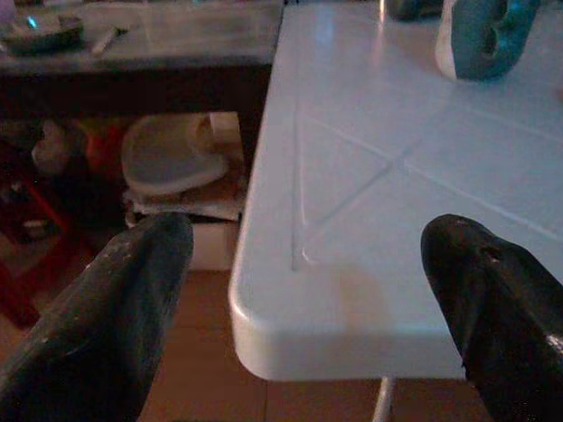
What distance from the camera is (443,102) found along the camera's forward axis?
30.3cm

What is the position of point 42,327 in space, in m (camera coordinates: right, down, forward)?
(-0.038, 0.019, 0.059)

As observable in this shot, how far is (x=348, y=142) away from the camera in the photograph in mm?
261

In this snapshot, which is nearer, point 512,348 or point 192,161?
point 512,348

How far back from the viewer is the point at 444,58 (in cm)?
35.4

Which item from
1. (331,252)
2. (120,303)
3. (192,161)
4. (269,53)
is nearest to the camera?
(120,303)

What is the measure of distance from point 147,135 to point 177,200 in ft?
0.666

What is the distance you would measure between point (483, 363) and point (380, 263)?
0.101 meters

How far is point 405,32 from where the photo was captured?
1.466 ft

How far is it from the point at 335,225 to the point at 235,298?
0.066 metres

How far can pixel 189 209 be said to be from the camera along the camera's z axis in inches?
36.12

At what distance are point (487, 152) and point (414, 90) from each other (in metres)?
0.103

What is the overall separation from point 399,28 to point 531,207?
1.132 ft

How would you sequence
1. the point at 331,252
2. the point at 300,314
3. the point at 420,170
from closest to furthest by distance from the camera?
the point at 300,314
the point at 331,252
the point at 420,170

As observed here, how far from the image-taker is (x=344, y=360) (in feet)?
0.527

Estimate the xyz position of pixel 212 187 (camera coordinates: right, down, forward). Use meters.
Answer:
(-0.171, -0.058, 0.922)

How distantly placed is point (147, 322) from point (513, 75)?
0.381 m

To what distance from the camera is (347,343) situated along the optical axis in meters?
0.155

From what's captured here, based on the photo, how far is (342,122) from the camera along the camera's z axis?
28.3cm

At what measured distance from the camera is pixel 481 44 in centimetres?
31.8

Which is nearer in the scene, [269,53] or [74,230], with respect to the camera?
[269,53]

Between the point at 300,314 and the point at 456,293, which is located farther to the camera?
the point at 300,314

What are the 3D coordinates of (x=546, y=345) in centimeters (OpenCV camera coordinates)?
(4.3, 2.2, 5.8)
